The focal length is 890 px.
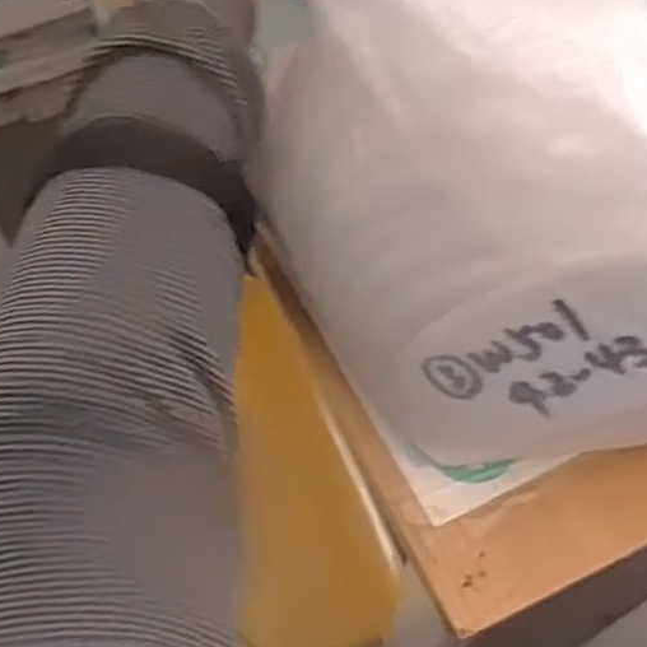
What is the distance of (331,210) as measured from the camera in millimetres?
348

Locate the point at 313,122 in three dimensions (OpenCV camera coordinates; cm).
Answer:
(-0.4, -7.7, 34.7)

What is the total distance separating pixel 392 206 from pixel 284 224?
0.07m

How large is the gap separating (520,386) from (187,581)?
14.4 centimetres

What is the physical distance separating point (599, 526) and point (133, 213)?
239mm

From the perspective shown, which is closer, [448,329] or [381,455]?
[448,329]

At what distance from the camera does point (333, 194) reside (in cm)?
34.5

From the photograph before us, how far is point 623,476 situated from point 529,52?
237 millimetres

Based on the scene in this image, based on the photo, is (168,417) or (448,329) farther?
(448,329)

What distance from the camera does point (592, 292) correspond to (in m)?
0.29

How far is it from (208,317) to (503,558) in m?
0.17

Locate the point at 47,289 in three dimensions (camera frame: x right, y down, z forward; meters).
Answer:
(-0.090, -0.011, 0.289)

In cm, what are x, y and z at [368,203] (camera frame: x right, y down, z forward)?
(1.7, -4.4, 33.2)

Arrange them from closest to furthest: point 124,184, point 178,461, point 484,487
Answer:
point 178,461 < point 124,184 < point 484,487

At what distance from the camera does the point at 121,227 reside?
307mm

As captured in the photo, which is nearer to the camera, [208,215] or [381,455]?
[208,215]

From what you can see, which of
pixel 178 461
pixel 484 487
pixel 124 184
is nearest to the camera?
pixel 178 461

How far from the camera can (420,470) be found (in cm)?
39.6

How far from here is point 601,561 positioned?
376 mm

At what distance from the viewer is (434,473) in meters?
0.40

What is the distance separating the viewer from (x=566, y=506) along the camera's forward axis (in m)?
0.40

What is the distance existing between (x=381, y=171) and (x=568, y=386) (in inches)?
4.12

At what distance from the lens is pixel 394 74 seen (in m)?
0.29
